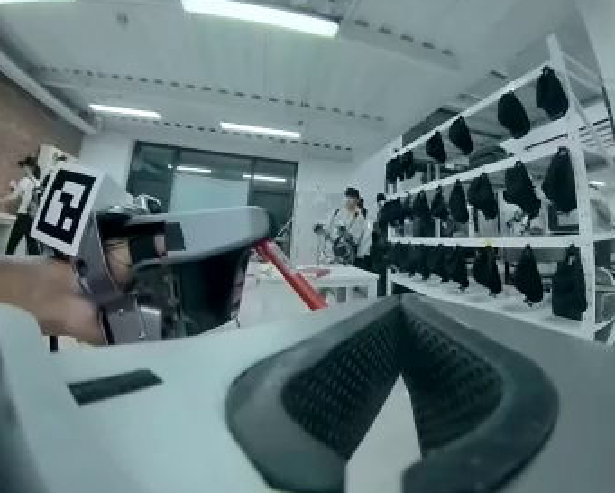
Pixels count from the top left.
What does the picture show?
A wide-angle gripper view of a workroom with a hand in a device bearing a square black-and-white marker, a long red object, white racks of hanging black items, and people in the background.
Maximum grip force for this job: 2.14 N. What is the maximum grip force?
The maximum grip force is 2.14 N.
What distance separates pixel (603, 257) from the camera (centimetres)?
143 cm
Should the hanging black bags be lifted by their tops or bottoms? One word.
Tops
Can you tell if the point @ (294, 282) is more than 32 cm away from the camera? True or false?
false
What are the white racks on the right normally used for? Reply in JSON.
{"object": "white racks", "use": "storing and organizing items"}
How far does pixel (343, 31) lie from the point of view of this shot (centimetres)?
184 cm
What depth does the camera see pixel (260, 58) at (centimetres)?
269 cm
